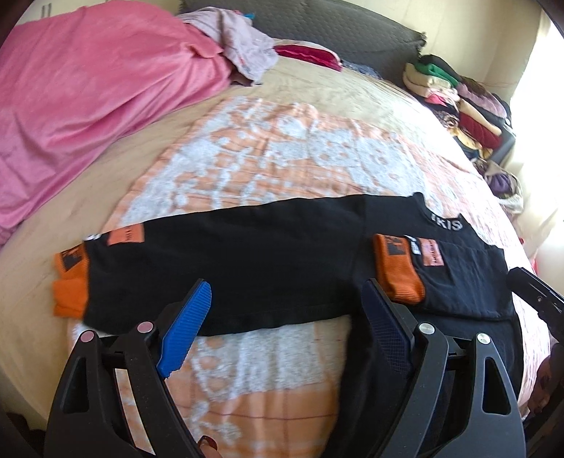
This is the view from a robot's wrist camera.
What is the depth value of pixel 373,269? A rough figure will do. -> 237mm
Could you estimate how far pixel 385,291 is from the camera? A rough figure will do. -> 219mm
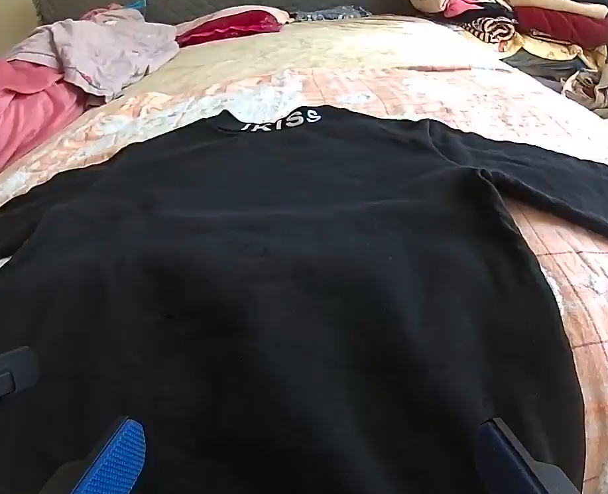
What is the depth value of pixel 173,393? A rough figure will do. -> 196mm
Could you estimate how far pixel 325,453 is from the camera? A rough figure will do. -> 163mm
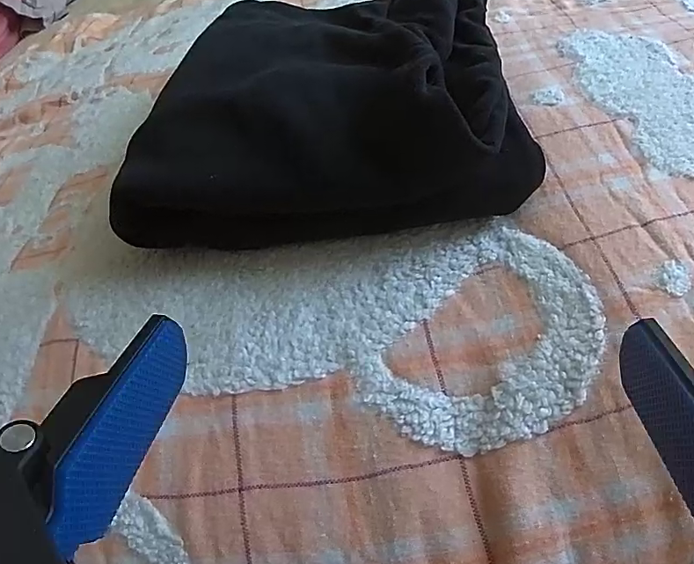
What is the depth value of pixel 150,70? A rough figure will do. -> 469mm
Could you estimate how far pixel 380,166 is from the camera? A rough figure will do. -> 219mm
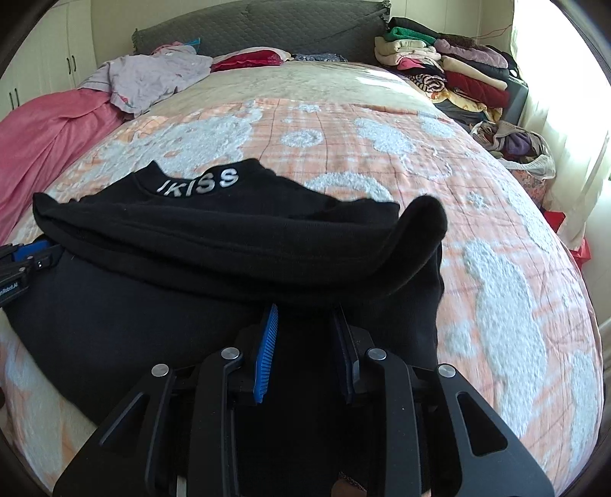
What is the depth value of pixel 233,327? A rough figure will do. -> 121mm
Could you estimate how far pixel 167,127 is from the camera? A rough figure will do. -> 374mm
